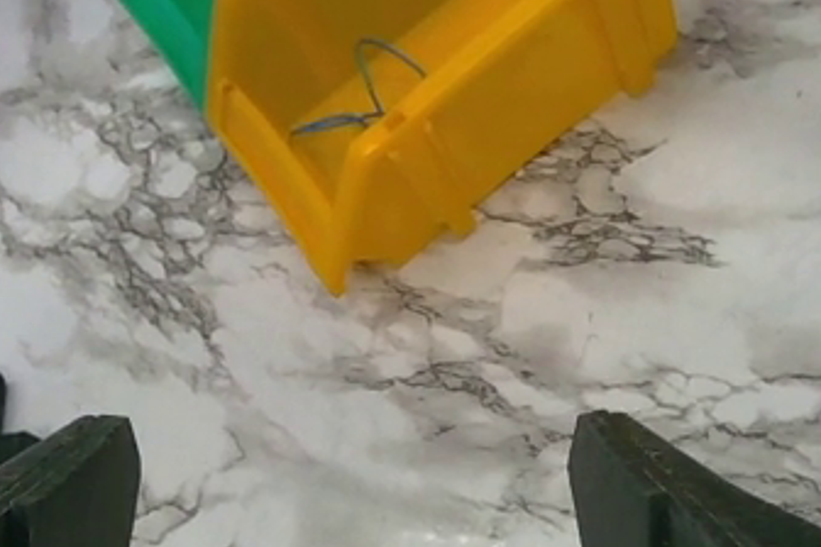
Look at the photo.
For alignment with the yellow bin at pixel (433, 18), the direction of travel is right.
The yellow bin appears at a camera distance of 433 mm.
